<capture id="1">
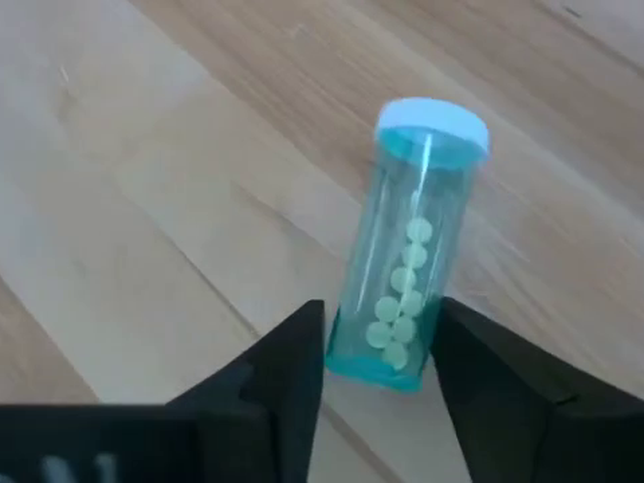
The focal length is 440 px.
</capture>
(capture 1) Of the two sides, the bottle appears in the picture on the right.
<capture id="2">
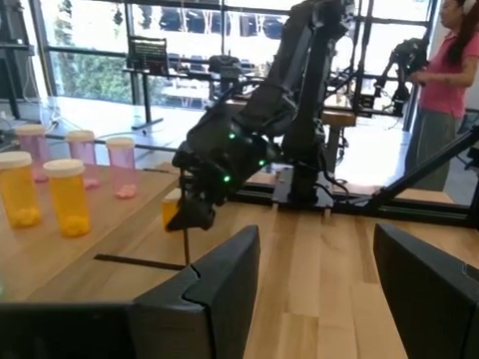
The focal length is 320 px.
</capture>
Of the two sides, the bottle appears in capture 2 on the left.
